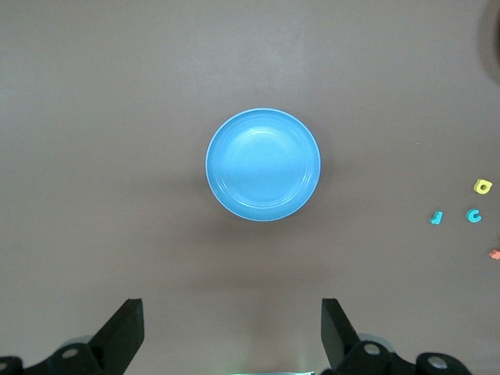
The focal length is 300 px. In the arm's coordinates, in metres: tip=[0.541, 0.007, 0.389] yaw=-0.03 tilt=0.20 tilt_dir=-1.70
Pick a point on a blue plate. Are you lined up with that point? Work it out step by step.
Blue plate: pixel (262, 166)
Where the gripper would land: (250, 163)
Gap right in the image ~ 0.022 m
Gap up in the image ~ -0.003 m
Image right, in the arm's axes = (cos(yaw), sin(yaw)) = (cos(-0.03), sin(-0.03)) = (1.000, -0.030)
Image up, in the arm's axes = (-sin(yaw), cos(yaw)) = (0.030, 1.000)
Move = gap right * image right + gap up * image up = 0.022 * (1.000, -0.030) + (-0.003) * (0.030, 1.000) = (0.022, -0.004) m
New position = tip + move = (0.541, 0.007) + (0.022, -0.004) = (0.563, 0.003) m
Distance to move = sqrt(0.022**2 + (-0.004)**2) = 0.022 m
Lined up (within 0.02 m)? 0.022 >= 0.02, so no
